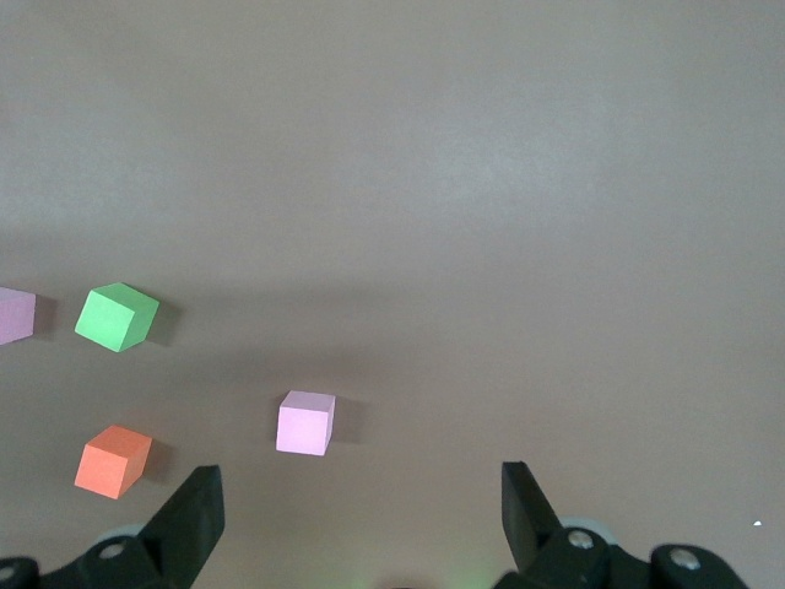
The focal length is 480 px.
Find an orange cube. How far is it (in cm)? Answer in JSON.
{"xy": [113, 460], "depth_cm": 62.4}
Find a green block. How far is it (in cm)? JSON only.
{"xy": [115, 317], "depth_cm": 58.9}
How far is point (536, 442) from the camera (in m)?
0.650
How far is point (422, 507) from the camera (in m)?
0.677
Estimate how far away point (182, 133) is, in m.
0.601
